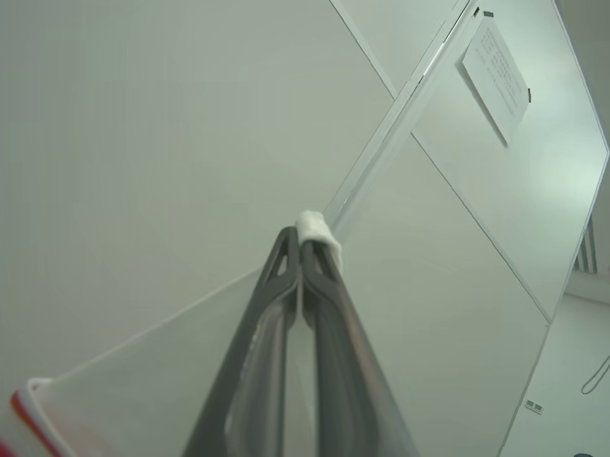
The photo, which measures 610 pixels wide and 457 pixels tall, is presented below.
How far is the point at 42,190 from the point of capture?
1.085 feet

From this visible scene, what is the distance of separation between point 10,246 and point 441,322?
787mm

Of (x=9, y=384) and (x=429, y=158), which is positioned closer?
(x=9, y=384)

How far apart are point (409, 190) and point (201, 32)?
1.470 feet

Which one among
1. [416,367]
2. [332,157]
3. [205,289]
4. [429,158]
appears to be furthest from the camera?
[416,367]

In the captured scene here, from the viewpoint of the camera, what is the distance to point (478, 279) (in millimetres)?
773

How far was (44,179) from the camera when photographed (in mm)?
330

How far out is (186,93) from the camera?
0.395m

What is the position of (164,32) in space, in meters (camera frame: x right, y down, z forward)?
(-0.176, -0.247, 0.367)

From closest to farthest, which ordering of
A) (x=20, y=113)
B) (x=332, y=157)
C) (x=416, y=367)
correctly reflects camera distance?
(x=20, y=113) < (x=332, y=157) < (x=416, y=367)

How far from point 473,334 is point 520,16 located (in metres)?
0.774

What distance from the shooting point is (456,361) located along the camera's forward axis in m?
0.789

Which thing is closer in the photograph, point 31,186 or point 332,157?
point 31,186

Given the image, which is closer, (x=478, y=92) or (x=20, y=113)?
(x=20, y=113)

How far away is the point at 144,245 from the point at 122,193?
7.3 cm

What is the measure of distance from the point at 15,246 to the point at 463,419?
40.32 inches

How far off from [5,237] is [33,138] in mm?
116

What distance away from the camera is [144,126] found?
1.235ft

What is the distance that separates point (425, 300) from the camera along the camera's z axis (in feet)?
2.278

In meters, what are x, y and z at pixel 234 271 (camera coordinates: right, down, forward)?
(-0.109, 0.067, 0.474)

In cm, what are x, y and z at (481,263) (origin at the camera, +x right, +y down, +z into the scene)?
(42.6, 8.3, 76.8)

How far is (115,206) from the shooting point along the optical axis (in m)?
0.375

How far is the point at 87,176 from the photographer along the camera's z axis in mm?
353
